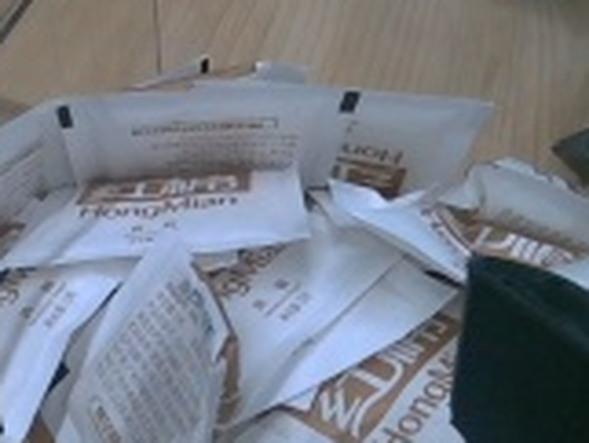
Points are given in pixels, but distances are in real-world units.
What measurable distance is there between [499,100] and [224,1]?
7.2cm

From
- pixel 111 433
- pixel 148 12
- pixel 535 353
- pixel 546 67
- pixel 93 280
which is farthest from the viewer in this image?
pixel 148 12

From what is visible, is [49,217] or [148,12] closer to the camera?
[49,217]

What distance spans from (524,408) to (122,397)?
0.273 feet

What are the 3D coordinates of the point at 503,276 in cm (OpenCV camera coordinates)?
(2.4, 0.7, 9.9)

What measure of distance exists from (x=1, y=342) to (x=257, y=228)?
0.061 meters

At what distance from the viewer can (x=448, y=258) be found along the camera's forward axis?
0.168 metres

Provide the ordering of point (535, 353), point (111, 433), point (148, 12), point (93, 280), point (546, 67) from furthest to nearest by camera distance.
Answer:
point (148, 12), point (546, 67), point (93, 280), point (111, 433), point (535, 353)

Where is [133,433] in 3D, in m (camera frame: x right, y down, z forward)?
(-0.030, 0.040, 0.144)

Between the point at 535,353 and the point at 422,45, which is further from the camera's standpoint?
the point at 422,45

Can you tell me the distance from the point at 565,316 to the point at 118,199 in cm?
12.7

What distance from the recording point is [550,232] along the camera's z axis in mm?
184

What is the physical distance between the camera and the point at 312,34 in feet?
0.665

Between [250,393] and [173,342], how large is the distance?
1.9cm

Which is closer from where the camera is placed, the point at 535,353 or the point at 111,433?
the point at 535,353

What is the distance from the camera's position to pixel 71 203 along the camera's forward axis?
19.4cm

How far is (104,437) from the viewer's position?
0.489ft

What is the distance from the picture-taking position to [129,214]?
18.5cm

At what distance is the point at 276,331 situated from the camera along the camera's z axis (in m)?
0.165

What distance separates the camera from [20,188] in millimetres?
189

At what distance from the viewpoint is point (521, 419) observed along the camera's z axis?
9.3cm

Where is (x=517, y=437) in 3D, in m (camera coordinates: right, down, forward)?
(0.024, 0.024, 0.094)
